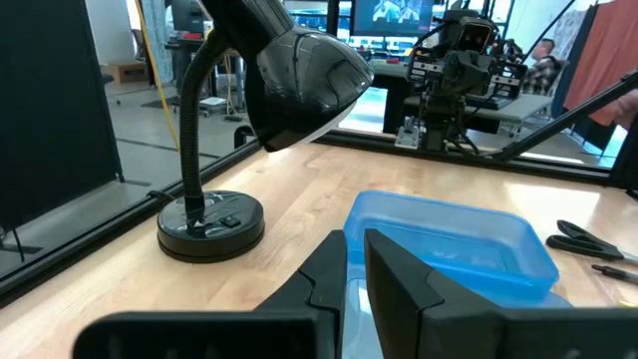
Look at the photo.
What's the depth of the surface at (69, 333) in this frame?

Its depth is about 26.7cm.

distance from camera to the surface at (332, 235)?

Close to 10.1cm.

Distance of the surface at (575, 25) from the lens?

400.3cm.

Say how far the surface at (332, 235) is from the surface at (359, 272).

Around 24.9cm.

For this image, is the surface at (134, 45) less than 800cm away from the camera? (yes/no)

Yes

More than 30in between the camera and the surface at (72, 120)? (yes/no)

Yes

